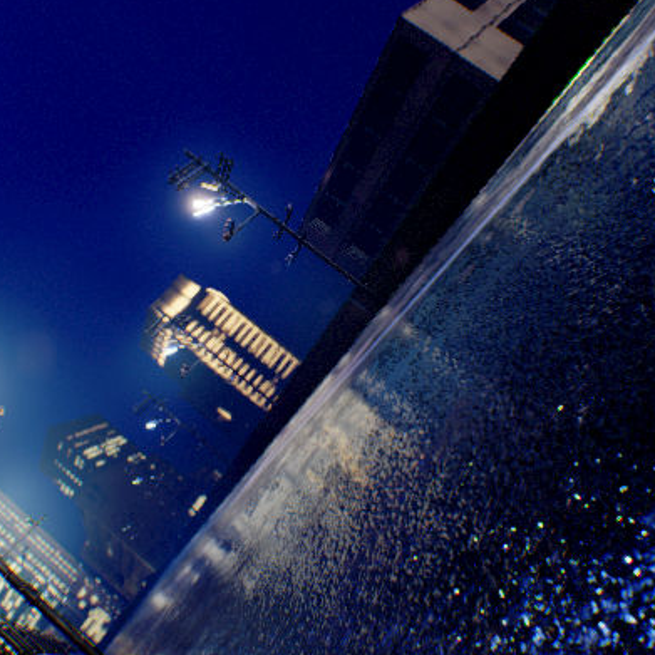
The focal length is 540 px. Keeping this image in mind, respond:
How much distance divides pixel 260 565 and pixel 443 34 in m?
25.3

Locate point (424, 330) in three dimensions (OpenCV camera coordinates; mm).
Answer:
(853, 3, 4843)

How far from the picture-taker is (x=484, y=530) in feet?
4.35

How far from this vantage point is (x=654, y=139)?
235cm

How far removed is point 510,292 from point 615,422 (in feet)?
5.80

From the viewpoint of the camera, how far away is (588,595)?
0.88 m

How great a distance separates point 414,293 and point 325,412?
266 cm

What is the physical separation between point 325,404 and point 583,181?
25.8 feet

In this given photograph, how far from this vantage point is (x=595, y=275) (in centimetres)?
184

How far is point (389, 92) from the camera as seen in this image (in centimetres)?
2585

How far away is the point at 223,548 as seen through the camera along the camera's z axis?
27.2 feet

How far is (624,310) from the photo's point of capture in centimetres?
146

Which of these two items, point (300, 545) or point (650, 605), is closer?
point (650, 605)

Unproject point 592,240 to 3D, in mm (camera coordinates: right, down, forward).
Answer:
(1037, -355, 2151)

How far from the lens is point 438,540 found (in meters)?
1.52

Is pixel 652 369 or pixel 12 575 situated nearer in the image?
pixel 652 369

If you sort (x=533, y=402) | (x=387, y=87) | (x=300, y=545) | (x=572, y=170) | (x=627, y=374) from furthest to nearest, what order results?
1. (x=387, y=87)
2. (x=572, y=170)
3. (x=300, y=545)
4. (x=533, y=402)
5. (x=627, y=374)

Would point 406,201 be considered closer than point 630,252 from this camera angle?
No

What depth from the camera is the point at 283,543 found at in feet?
12.2

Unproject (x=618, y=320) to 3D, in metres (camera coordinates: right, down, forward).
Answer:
(0.76, -0.03, 1.44)

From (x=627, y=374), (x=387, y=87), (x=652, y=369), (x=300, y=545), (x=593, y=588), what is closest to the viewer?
(x=593, y=588)

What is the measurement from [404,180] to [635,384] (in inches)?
1170

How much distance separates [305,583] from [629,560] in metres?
1.88
